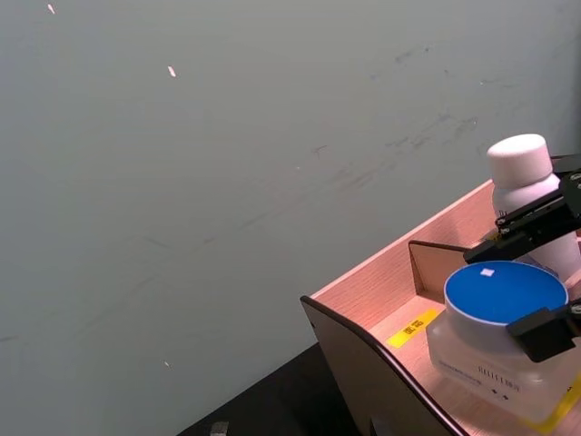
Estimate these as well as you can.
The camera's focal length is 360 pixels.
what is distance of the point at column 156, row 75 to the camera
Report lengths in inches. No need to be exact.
~14 inches
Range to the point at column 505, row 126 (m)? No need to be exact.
~0.51 metres
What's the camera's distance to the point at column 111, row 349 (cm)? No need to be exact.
~38 centimetres
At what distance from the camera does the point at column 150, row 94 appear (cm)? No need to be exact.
~35 centimetres
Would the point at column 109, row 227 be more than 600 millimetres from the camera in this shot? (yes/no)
no
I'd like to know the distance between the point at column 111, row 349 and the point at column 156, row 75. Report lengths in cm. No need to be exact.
~29 centimetres
